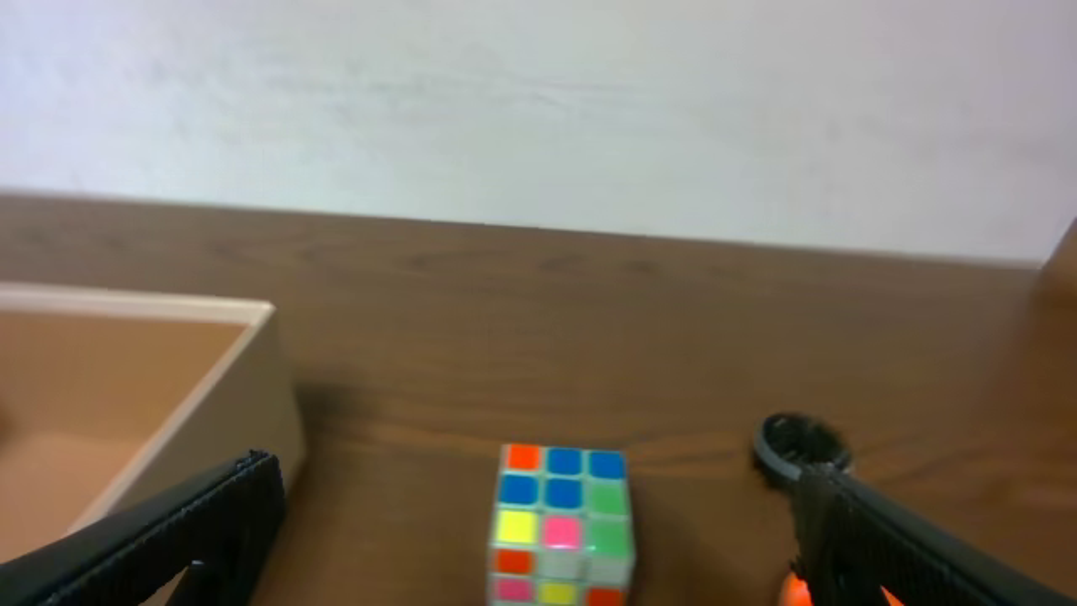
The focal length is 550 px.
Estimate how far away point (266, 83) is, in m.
0.541
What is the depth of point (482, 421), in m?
0.349
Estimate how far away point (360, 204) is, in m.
0.602
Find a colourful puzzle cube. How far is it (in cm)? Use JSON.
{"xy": [562, 554], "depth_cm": 21.1}
